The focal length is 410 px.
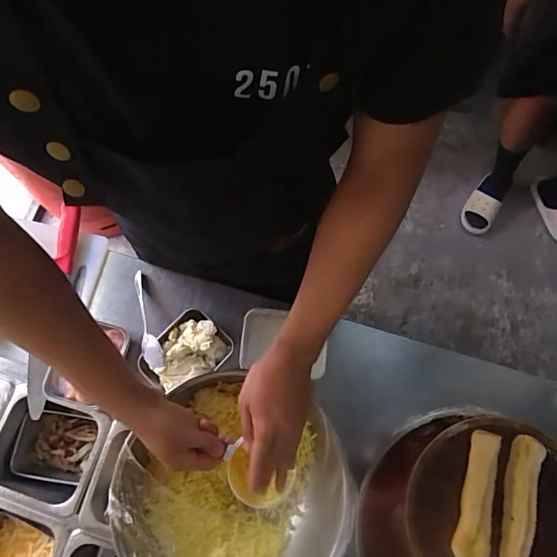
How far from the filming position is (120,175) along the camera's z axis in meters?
0.305

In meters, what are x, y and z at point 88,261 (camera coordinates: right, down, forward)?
(-0.340, -0.031, 0.736)

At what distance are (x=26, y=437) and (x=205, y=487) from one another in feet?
1.127

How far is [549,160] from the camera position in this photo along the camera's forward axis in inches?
61.19

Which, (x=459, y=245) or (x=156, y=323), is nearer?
(x=156, y=323)

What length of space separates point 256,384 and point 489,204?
1.412 meters

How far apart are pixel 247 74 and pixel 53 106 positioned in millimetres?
121

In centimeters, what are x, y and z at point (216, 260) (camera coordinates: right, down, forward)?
(-9.4, -2.7, 62.3)

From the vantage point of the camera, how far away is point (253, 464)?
500 millimetres

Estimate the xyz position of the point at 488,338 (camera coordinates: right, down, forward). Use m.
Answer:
(0.739, 0.210, 1.450)

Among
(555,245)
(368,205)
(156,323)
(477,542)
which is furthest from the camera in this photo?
(555,245)

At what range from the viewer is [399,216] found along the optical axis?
45.2cm

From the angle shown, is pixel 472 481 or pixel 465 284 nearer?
pixel 472 481

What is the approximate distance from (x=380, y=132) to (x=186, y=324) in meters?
0.433

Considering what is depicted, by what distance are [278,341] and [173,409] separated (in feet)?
0.499

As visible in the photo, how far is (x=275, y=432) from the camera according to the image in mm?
491

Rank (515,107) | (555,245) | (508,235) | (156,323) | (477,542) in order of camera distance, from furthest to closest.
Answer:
(508,235), (555,245), (515,107), (156,323), (477,542)

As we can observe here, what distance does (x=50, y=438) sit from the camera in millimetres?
731

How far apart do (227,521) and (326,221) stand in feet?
1.520

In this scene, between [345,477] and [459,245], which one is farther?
[459,245]

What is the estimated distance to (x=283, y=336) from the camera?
1.653 feet

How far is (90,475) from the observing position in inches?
25.34

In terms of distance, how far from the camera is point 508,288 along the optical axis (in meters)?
1.545
